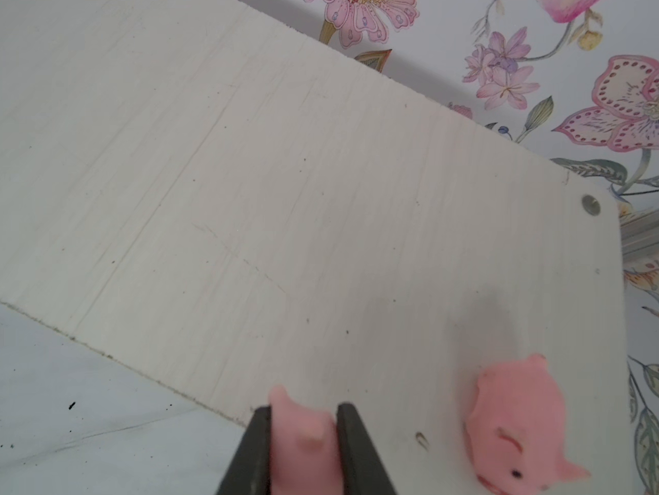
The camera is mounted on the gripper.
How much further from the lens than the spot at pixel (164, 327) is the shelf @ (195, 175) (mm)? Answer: 25 mm
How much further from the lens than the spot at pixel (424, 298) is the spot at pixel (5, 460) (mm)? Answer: 191 mm
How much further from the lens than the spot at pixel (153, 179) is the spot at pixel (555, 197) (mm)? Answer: 67 mm
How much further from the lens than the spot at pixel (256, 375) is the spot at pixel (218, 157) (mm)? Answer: 28 mm
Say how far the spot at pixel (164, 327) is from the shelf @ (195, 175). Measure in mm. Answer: 67 mm
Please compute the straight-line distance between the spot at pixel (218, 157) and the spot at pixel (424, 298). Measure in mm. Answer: 119 mm
